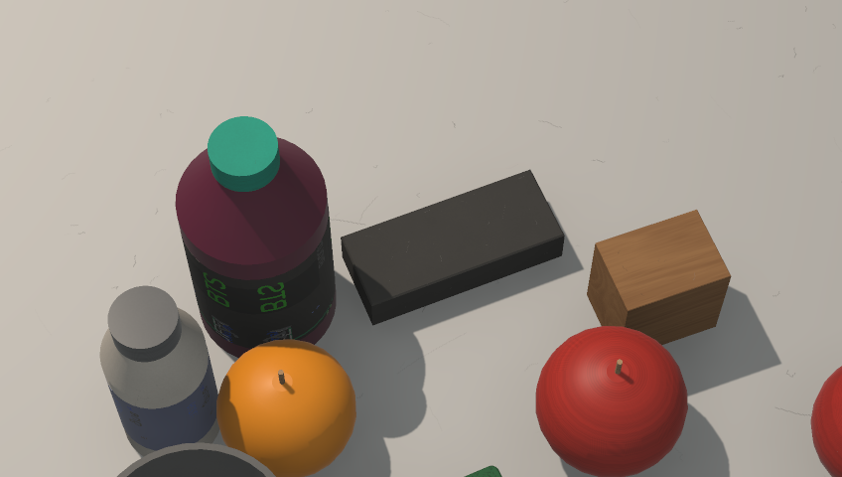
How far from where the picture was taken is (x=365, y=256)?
886 mm

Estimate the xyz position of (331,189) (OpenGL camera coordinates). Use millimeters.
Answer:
(-46, 25, -931)

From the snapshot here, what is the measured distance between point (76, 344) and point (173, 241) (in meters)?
0.071

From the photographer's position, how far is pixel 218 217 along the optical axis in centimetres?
79.0

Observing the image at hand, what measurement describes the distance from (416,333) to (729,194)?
0.581 feet

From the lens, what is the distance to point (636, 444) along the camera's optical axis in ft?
2.654

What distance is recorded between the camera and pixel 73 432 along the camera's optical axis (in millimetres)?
866

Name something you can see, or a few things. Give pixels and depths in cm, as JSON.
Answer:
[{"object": "bottle", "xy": [257, 238], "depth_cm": 79.2}, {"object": "box", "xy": [452, 246], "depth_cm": 88.9}]

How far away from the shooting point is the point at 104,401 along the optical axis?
87.3cm

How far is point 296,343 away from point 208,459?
0.274 ft

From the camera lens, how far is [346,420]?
0.824m

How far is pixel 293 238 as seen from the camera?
0.798 m

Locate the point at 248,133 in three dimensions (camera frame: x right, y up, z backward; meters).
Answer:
(-0.073, 0.045, -0.778)

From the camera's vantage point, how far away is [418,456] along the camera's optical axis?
2.819 ft

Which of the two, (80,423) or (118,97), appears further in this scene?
(118,97)

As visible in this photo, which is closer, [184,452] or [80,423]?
[184,452]

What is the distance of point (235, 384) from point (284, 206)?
0.287 ft

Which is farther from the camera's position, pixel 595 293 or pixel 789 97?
pixel 789 97
